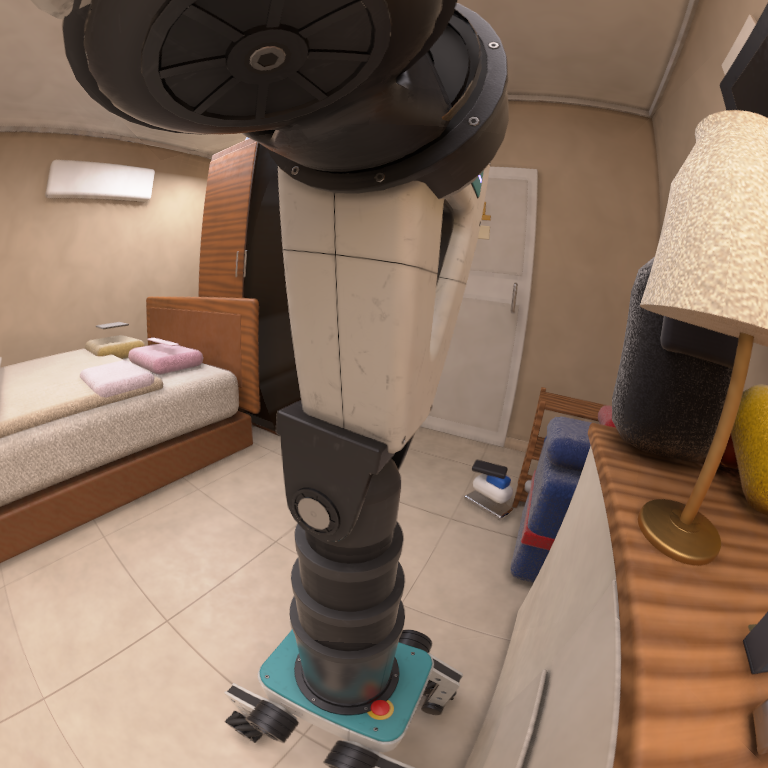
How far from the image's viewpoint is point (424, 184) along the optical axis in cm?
13.7

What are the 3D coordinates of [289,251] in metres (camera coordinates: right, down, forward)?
(-0.055, -0.078, 0.178)

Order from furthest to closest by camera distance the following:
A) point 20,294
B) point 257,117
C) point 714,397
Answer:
point 20,294 → point 714,397 → point 257,117

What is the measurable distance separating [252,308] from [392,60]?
197.6 cm

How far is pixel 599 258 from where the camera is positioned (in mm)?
1760

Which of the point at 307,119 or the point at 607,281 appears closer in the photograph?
the point at 307,119

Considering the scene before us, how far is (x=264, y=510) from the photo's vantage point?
4.802 ft

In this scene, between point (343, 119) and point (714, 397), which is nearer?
point (343, 119)

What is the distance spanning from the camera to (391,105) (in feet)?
0.274

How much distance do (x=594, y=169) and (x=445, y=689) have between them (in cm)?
275.9

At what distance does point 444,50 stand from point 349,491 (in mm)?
285

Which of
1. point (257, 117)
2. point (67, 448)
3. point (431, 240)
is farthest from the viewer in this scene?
point (67, 448)

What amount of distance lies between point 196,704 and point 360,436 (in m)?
1.041

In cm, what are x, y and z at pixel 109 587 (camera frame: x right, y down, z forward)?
(-105.3, 78.1, 78.0)

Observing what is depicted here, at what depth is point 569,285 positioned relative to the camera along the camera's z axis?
1.904 m

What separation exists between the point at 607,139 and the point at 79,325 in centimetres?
471.7

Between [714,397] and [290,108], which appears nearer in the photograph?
[290,108]

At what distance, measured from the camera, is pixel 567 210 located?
1.777 metres

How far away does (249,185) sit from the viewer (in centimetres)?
187.5

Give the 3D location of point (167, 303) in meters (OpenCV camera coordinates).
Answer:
(-1.838, -0.683, 2.333)

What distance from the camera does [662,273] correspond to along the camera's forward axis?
0.269 m

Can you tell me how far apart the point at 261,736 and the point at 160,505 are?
123.1cm

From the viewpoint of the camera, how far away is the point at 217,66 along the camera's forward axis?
45 millimetres
